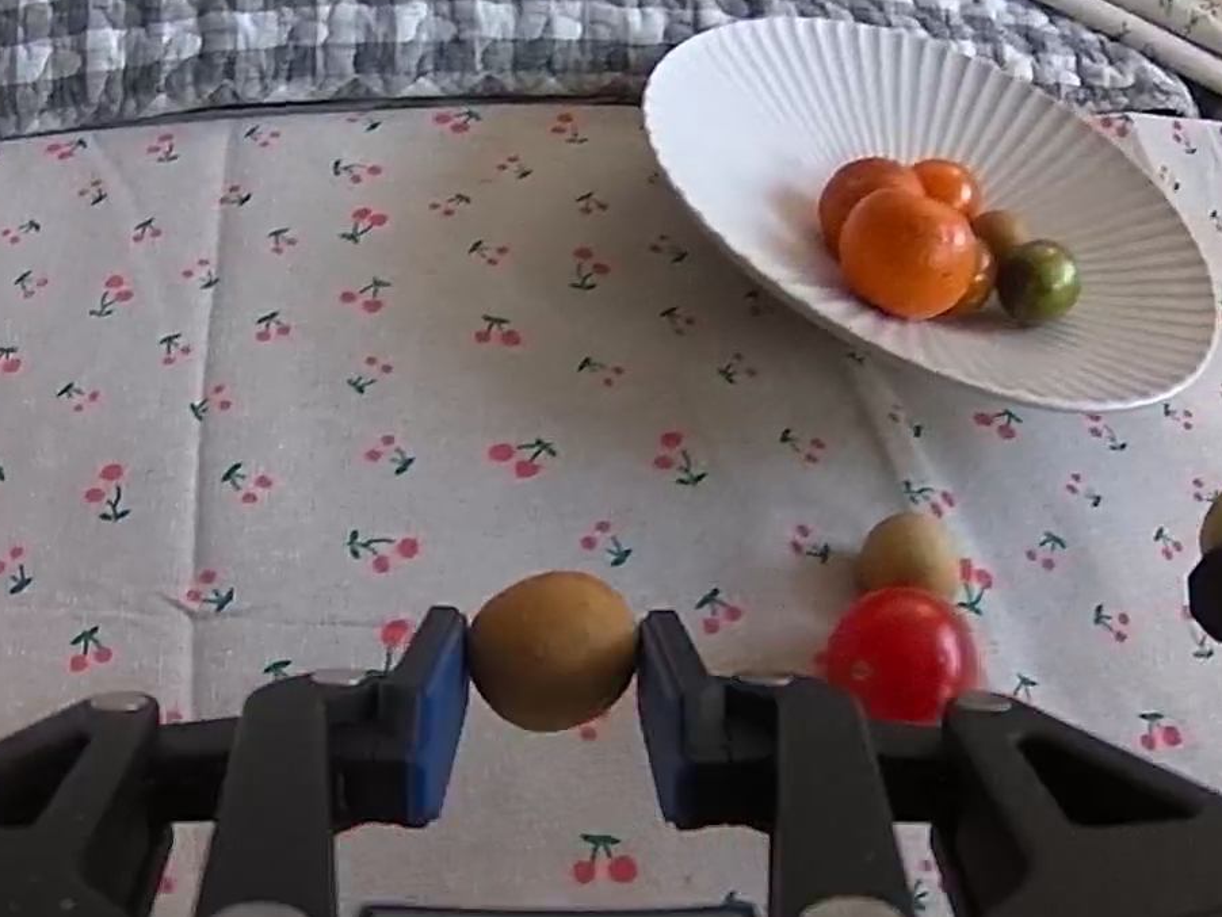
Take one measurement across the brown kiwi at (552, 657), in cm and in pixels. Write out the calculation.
Real size ≈ 2.4 cm
Opposite edges: (552, 572), (552, 732)
Size in pixels = 732 - 572 = 160 px
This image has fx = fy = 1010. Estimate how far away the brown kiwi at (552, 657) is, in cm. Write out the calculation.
Distance = focal length × real size / size in pixels = 1010 × 2.4 / 160 = 15.2 cm
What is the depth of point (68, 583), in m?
0.230
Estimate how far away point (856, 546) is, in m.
0.264
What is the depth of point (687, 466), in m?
0.277
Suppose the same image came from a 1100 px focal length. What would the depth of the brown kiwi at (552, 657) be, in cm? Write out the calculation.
Distance = focal length × real size / size in pixels = 1100 × 2.4 / 160 = 16.5 cm
